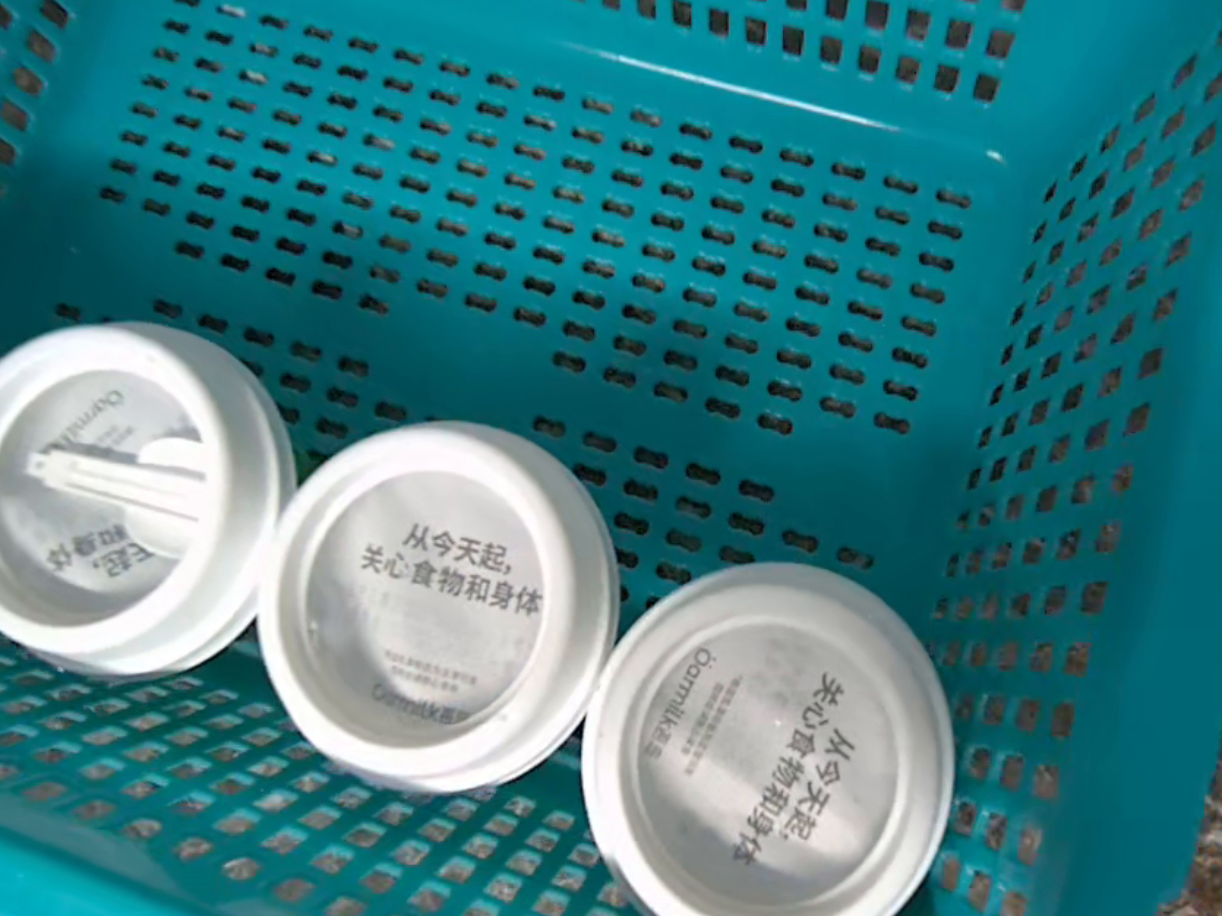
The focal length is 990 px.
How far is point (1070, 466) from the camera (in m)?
0.199
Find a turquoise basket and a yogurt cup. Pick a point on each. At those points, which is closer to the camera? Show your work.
Turquoise basket: pixel (706, 65), depth ≈ 28.0 cm
Yogurt cup: pixel (764, 729), depth ≈ 18.7 cm
Comparison: 18.7 < 28.0
Answer: yogurt cup
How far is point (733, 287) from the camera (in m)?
0.276
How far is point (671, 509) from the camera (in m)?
0.269
